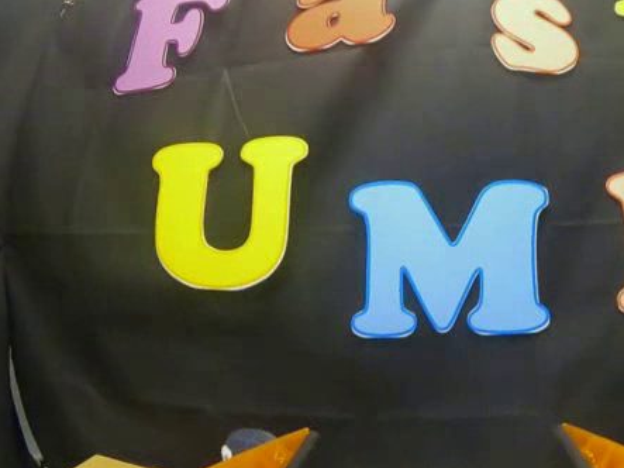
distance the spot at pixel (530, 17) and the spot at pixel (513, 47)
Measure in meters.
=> 0.114 meters
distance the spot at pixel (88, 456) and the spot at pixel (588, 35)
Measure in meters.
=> 1.582 meters
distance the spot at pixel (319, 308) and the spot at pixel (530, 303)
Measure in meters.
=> 0.369 meters
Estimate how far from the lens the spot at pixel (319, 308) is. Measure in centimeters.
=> 80.7 centimeters
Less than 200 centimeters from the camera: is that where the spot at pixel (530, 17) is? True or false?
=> true
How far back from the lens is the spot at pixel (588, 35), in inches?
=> 30.7 inches
